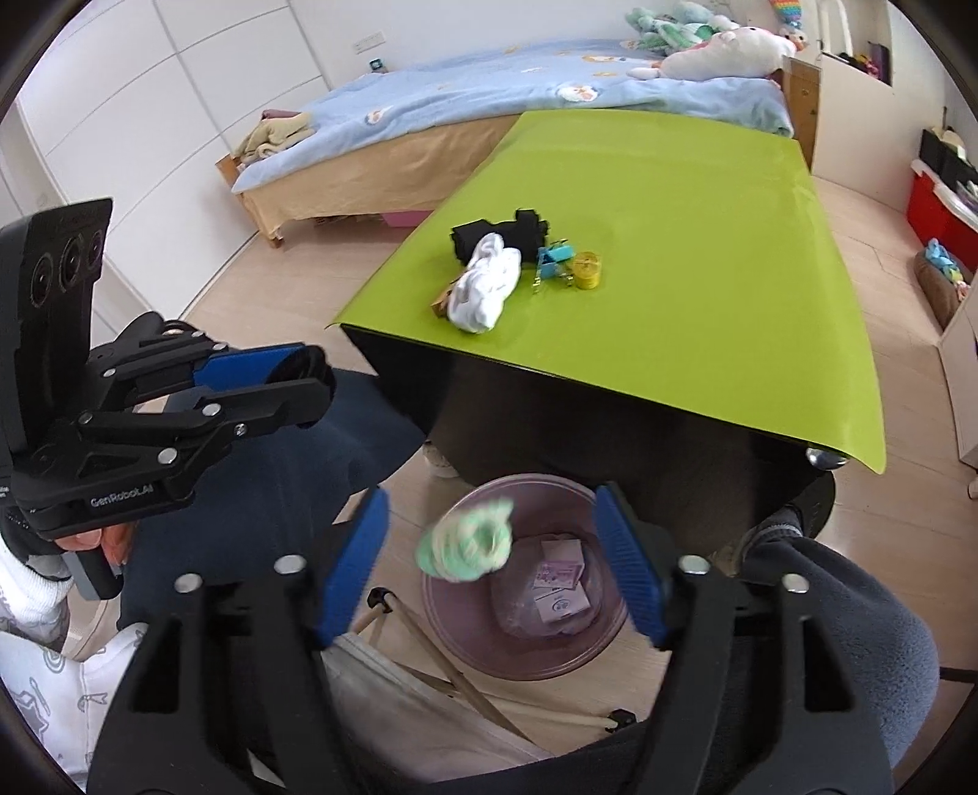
1. Could you tell me the width of the bundled white cloth seen at <477, 299> in cm?
3.3
2. Depth to the blue blanket seen at <365, 122>, please. Give it in cm.
75.2
